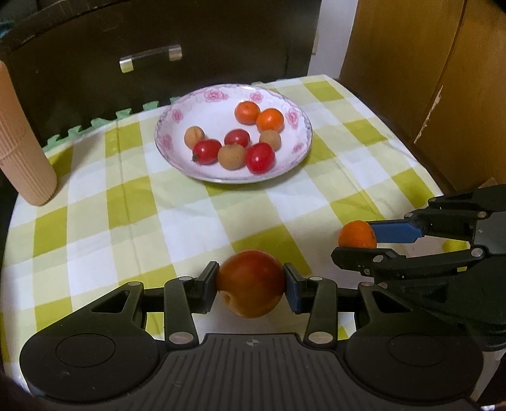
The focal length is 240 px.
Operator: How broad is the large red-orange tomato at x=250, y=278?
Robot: Approximately 1.5 inches.
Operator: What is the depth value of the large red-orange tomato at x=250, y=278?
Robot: Approximately 4.9 inches.
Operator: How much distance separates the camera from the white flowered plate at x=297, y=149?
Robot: Approximately 10.1 inches.
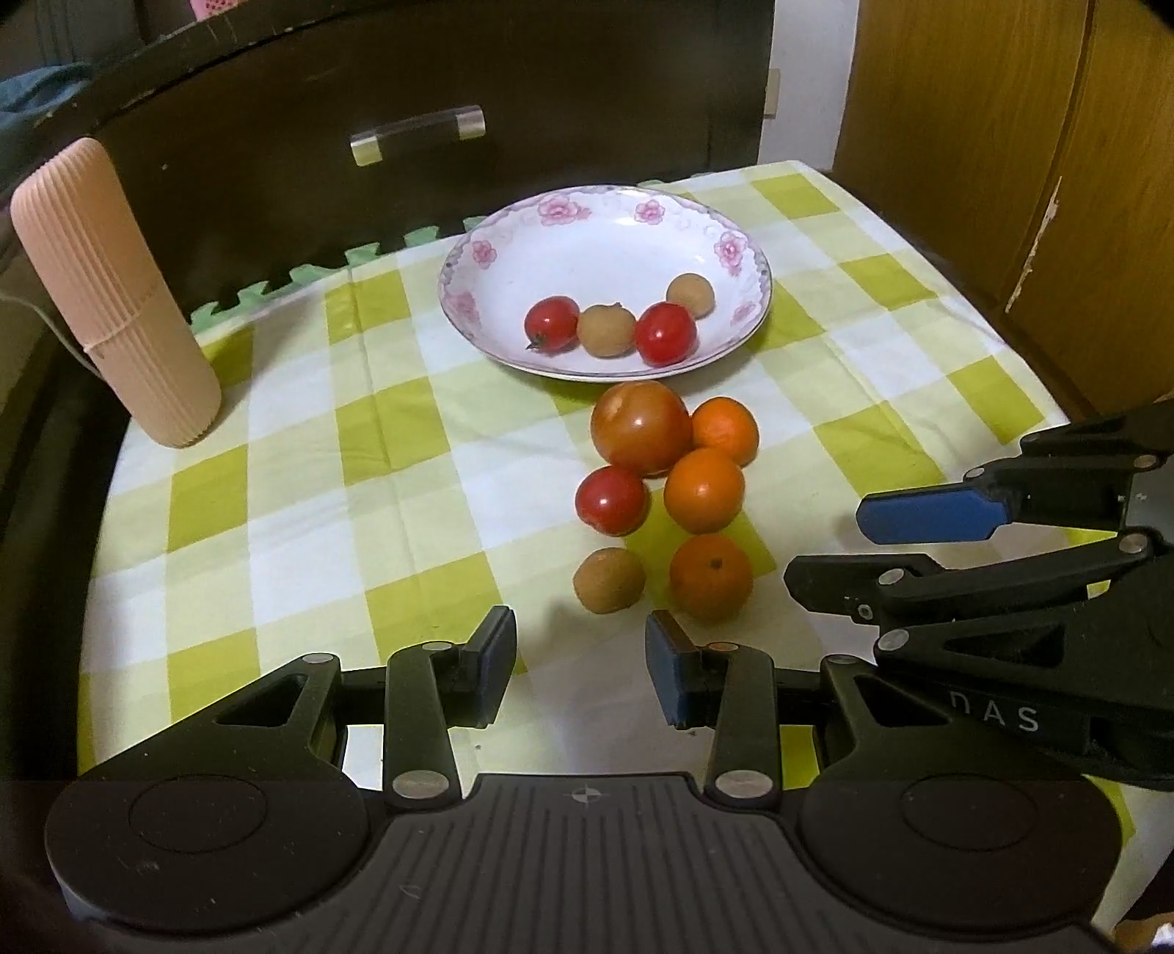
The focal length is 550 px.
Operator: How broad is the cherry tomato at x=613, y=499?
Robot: Approximately 1.2 inches.
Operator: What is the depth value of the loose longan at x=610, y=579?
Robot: Approximately 8.1 inches.
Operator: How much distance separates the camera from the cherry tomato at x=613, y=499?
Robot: Approximately 8.8 inches.
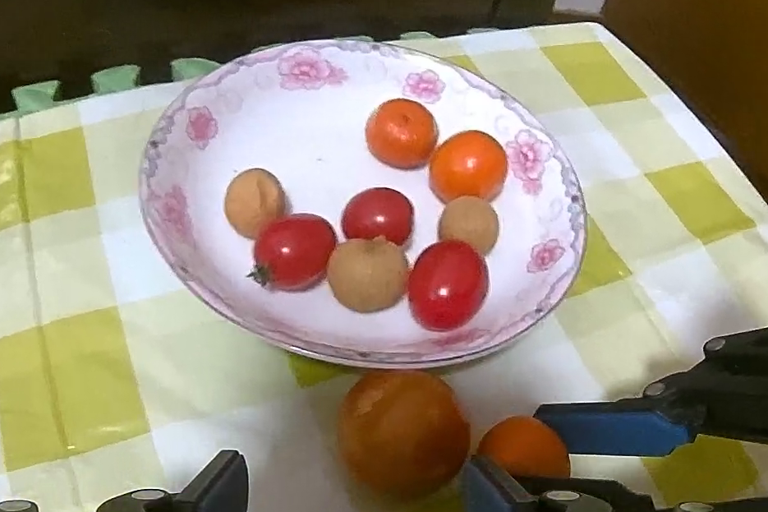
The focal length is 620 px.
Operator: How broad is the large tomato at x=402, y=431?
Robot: Approximately 1.7 inches.
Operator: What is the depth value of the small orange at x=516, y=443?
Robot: Approximately 7.5 inches.
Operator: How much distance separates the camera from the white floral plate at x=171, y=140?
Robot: Approximately 9.5 inches.
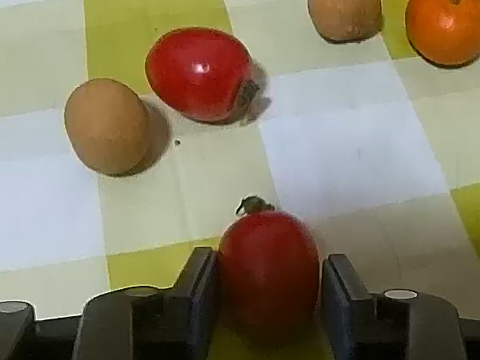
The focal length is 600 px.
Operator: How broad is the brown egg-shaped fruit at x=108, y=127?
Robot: Approximately 1.0 inches.
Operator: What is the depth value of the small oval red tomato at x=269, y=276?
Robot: Approximately 5.6 inches.
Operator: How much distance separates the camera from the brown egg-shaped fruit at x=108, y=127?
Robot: Approximately 6.8 inches.
